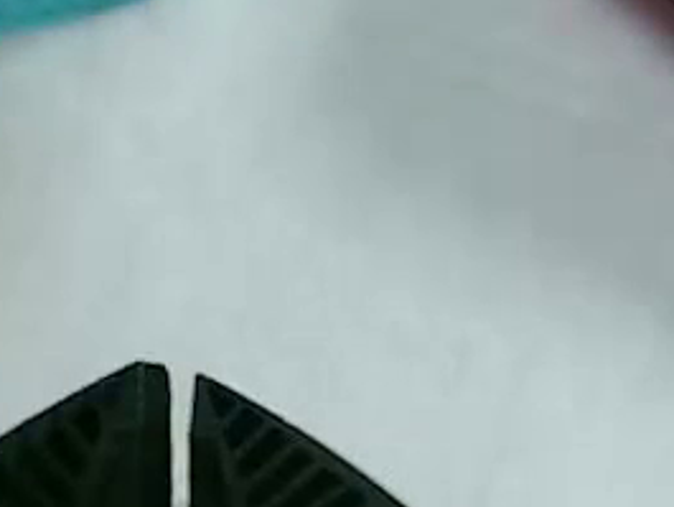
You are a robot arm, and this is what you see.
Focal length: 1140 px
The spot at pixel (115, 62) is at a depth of 18.0 centimetres.
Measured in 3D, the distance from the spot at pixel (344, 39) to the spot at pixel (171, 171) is 3.6 centimetres.
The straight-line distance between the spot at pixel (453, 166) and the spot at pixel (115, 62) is 5.9 centimetres.
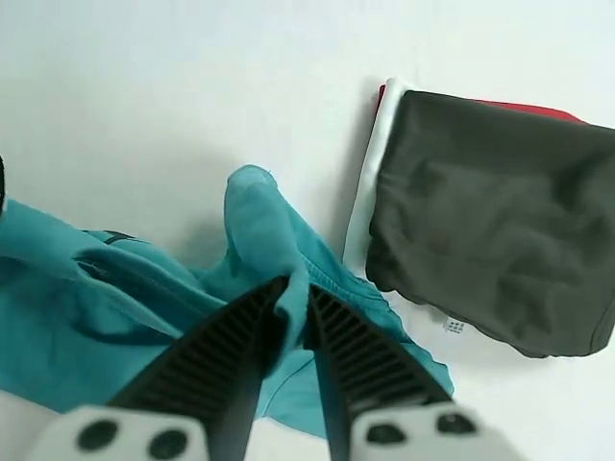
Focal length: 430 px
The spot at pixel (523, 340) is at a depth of 25.5 centimetres.
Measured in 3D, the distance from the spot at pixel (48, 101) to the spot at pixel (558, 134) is 34.8 centimetres.
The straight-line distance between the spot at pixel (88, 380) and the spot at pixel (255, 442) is 11.3 centimetres.
